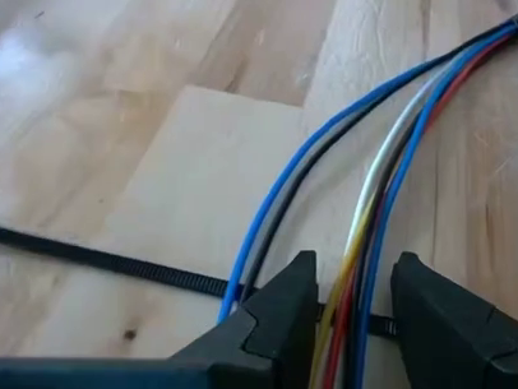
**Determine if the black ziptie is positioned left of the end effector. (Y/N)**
Y

